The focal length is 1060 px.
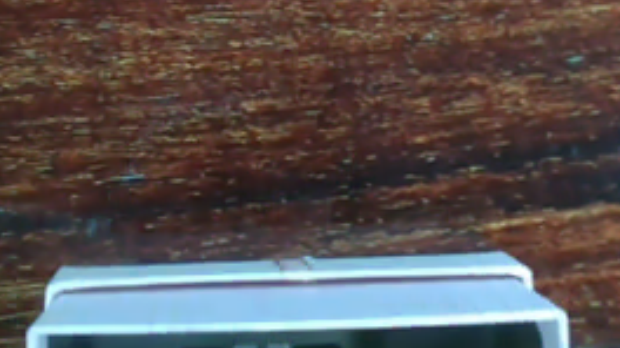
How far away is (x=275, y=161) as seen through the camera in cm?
36.4

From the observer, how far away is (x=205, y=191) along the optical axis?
0.363 meters

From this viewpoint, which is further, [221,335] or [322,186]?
[322,186]

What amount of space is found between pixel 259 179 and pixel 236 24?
5.4 centimetres

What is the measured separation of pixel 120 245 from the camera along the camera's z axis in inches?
14.26

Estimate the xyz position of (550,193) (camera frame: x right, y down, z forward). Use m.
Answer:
(0.084, 0.007, 0.375)

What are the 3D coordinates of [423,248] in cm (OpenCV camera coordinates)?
(3.9, 2.6, 37.3)

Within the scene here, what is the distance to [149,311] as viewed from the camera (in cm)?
30.6

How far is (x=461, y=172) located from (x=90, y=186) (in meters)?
0.128

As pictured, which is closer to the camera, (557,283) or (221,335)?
(221,335)

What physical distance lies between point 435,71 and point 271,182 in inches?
2.69

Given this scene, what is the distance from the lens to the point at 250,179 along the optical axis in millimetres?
364

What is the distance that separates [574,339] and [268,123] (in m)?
0.131

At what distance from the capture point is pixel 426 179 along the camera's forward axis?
0.370m

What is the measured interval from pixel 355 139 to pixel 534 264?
77 mm

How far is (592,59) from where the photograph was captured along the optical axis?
1.220 ft

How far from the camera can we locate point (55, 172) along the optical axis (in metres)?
0.357

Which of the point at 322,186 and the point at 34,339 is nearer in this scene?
the point at 34,339

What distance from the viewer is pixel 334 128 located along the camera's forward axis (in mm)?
365

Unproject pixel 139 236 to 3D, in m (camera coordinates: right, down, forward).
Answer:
(-0.058, 0.021, 0.363)
